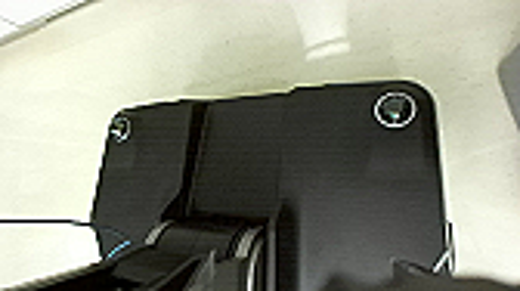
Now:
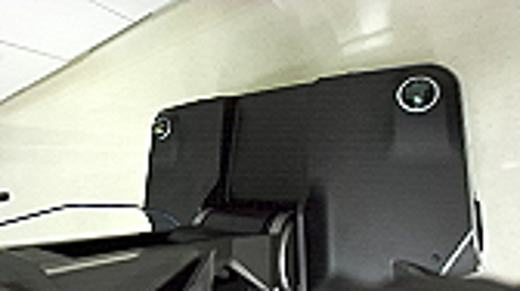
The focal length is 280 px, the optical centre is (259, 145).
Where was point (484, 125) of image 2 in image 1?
[447, 147]
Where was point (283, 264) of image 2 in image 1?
[250, 287]
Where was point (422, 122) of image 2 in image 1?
[400, 137]
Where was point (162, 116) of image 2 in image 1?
[121, 115]
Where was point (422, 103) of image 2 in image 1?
[400, 119]
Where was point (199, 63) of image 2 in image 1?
[167, 66]
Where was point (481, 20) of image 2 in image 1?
[445, 48]
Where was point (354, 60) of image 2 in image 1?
[327, 76]
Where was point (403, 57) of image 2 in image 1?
[374, 77]
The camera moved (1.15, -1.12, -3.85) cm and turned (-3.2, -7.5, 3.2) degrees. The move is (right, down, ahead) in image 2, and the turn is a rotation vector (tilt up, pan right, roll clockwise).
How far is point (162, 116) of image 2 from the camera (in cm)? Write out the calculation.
In image 1: (121, 115)
Lens distortion: small
Corrected for the turn = (121, 115) rotated by (3.2, 7.5, -3.2) degrees = (162, 108)
Parallax in y = 108 - 116 = -8 px, too small to triangulate
Depth ~ 68.1 cm
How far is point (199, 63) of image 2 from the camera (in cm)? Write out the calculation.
In image 1: (167, 66)
Lens distortion: small
Corrected for the turn = (167, 66) rotated by (3.2, 7.5, -3.2) degrees = (200, 56)
Parallax in y = 56 - 63 = -7 px, too small to triangulate
Depth ~ 98.4 cm
